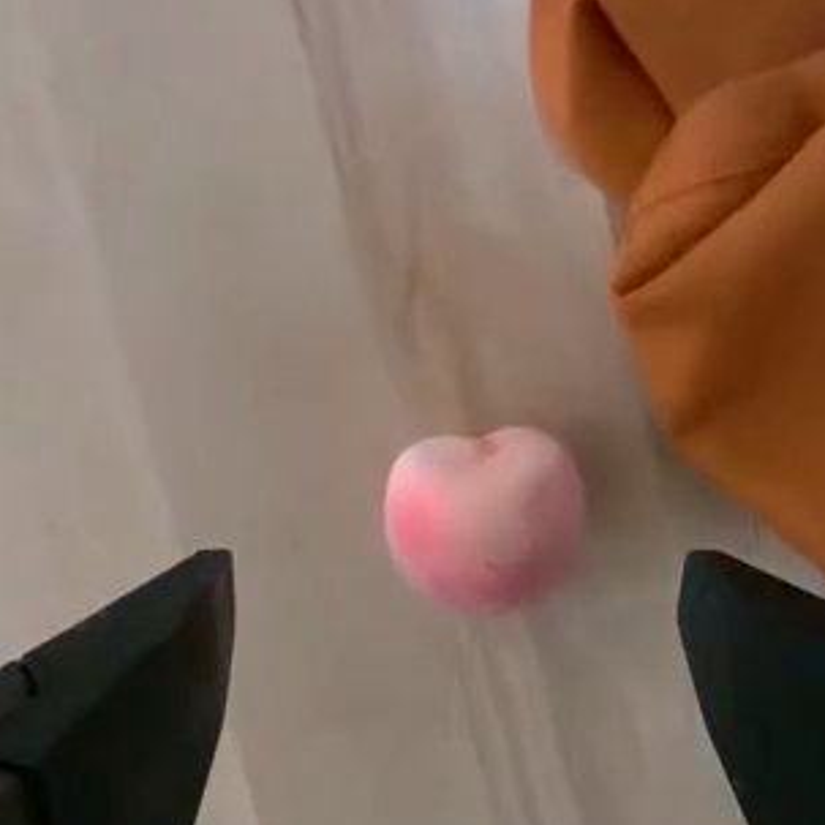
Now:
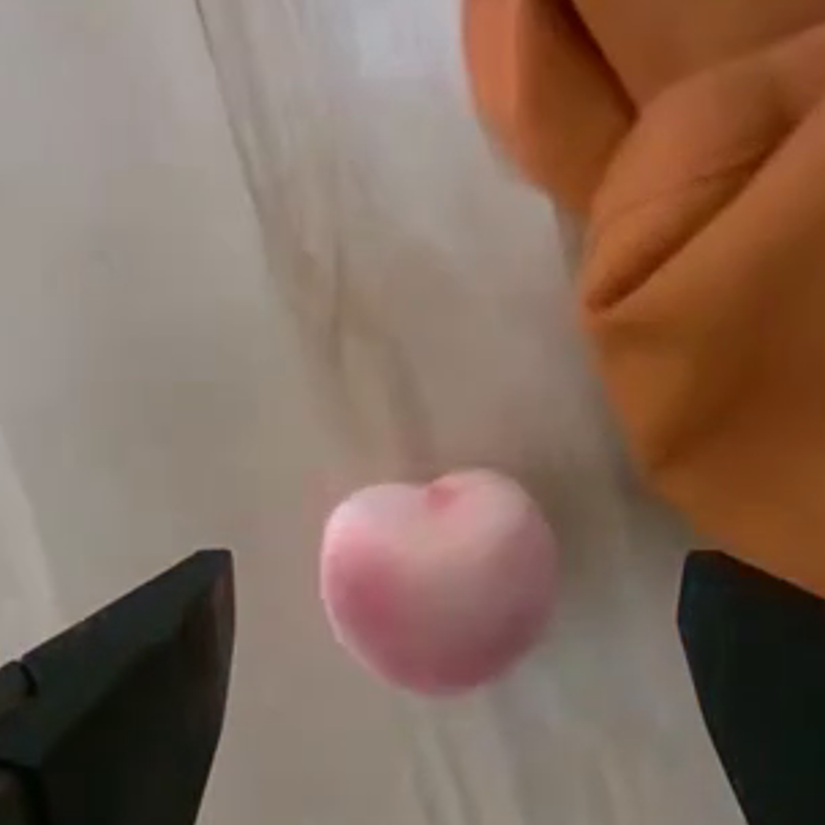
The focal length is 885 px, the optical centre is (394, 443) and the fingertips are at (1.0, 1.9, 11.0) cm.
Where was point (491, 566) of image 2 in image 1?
[528, 512]
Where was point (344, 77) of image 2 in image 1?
[424, 77]
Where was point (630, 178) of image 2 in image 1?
[660, 178]
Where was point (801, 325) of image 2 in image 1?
[815, 311]
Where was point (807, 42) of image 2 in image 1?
out of view
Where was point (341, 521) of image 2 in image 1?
[402, 469]
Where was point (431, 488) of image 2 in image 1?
[480, 442]
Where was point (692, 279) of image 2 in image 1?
[709, 269]
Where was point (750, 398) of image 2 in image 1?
[764, 375]
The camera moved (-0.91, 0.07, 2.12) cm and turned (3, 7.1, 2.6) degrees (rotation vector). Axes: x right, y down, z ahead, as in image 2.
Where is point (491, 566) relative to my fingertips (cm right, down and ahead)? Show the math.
Same point in image 1: (528, 512)
Lens distortion: small
Without the rotation = (528, 512) rotated by (-3, -7.1, -2.6) degrees = (422, 554)
Parallax in x = 422 - 491 = -69 px
Pixels from centre = 422 - 394 = 28 px
Depth = (focal length · move right - pixels from centre · move ahead) / parallax = (885 · (-0.91) - 28 · 2.12) / (-69) = (-805.35 - 59.36) / (-69) = -864.71 / (-69) = 12.5 cm
Right of the camera = (x - centre x) · depth / focal length = (491 - 394) · 12.5 / 885 = 1.4 cm
Down from the camera = (y - centre y) · depth / focal length = (566 - 443) · 12.5 / 885 = 1.7 cm
From the fingertips = (right, down, depth) - fingertips = (1.4, 1.7, 12.5) - (1.0, 1.9, 11.0) = (0.4, -0.2, 1.5) cm
Between the fingers? no
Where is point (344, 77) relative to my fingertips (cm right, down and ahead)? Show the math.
Same point in image 1: (424, 77)
Lens distortion: small
Without the rotation = (424, 77) rotated by (-3, -7.1, -2.6) degrees = (299, 130)
Parallax in y = 130 - 77 = 53 px
Pixels from centre = 130 - 443 = -313 px
Depth = (focal length · move down - pixels from centre · move ahead) / parallax = (885 · 0.07 - (-313) · 2.12) / 53 = (61.95 - (-663.56)) / 53 = 725.51 / 53 = 13.7 cm
Right of the camera = (x - centre x) · depth / focal length = (344 - 394) · 13.7 / 885 = -0.8 cm
Down from the camera = (y - centre y) · depth / focal length = (77 - 443) · 13.7 / 885 = -5.7 cm
From the fingertips = (right, down, depth) - fingertips = (-0.8, -5.7, 13.7) - (1.0, 1.9, 11.0) = (-1.8, -7.6, 2.7) cm
Between the fingers? no
